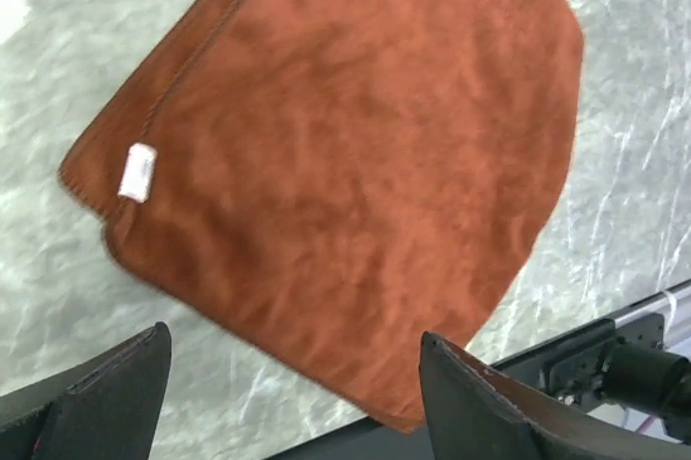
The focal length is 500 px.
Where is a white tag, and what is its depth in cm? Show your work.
Pixel: (134, 187)
Edges: (131, 199), (145, 145)
Size in the image = √((145 - 131)² + (199 - 145)²) = 56 px
Physical size ≈ 2.7 cm
Depth = focal length × physical size / size in the image = 500 × 2.7 / 56 = 24.1 cm
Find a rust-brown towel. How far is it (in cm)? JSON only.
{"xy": [358, 134], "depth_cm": 31.1}
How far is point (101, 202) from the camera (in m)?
0.241
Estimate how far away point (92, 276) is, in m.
0.247
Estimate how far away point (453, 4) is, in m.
0.332
